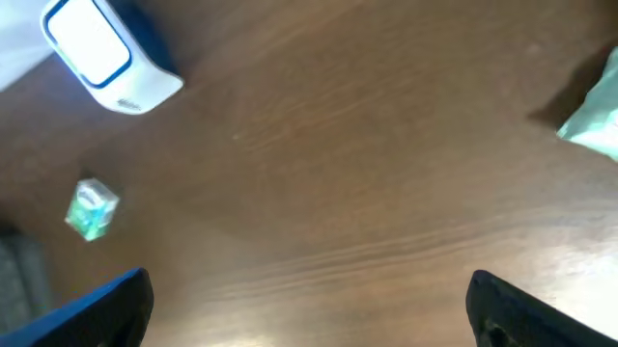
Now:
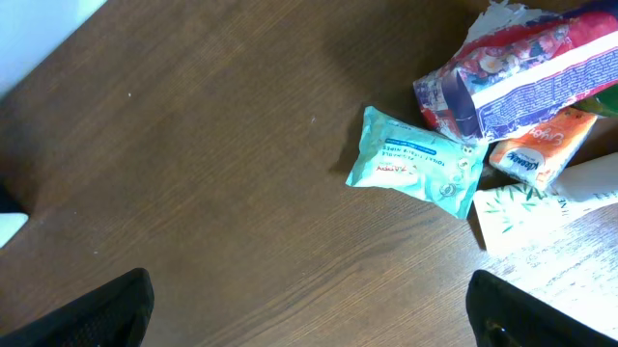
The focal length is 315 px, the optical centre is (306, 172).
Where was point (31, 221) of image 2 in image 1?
[185, 90]
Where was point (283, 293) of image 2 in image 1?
[422, 234]
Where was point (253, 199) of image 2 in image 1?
[423, 124]
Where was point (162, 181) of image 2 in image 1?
[325, 81]
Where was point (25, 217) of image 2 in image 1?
[180, 83]
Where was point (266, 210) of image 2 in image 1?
[433, 141]
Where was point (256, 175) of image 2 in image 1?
[435, 99]
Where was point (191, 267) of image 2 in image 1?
[330, 179]
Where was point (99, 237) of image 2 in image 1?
[244, 124]
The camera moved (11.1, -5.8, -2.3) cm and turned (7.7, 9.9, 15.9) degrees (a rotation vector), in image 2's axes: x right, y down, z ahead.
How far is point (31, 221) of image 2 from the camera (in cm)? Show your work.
In image 1: (185, 90)
Lens distortion: small
Corrected for the turn = (185, 90) rotated by (-7.7, -9.9, -15.9) degrees = (107, 174)
Disparity in x = 107 − 31 = 76 px
Pixels from centre = 107 − 306 = -199 px
Depth = (focal length × move right − pixels from centre × move ahead) ÷ disparity = (315 × 11.1 − (-199) × (-2.3)) ÷ 76 = (3496.5 − 457.7) ÷ 76 = 3038.8 ÷ 76 = 40.0 cm
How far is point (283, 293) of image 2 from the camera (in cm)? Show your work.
In image 1: (422, 234)
Lens distortion: small
Corrected for the turn = (422, 234) rotated by (-7.7, -9.9, -15.9) degrees = (384, 248)
Disparity in x = 384 − 283 = 101 px
Pixels from centre = 384 − 306 = 78 px
Depth = (focal length × move right − pixels from centre × move ahead) ÷ disparity = (315 × 11.1 − 78 × (-2.3)) ÷ 101 = (3496.5 − (-179.4)) ÷ 101 = 3675.9 ÷ 101 = 36.4 cm
